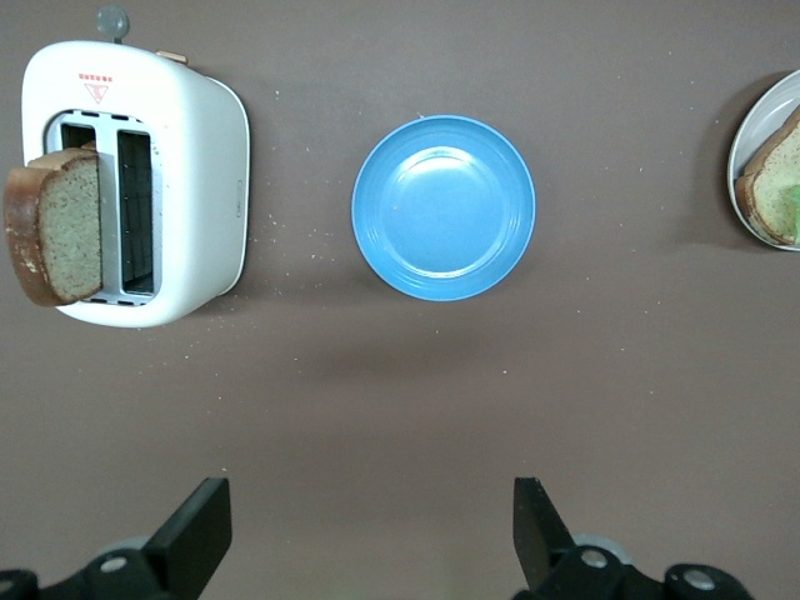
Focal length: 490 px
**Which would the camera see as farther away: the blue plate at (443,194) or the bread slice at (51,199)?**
The blue plate, I'd say.

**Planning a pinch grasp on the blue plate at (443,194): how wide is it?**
Maybe 7.7 inches.

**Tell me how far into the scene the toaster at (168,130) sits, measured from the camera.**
Approximately 14.4 inches.

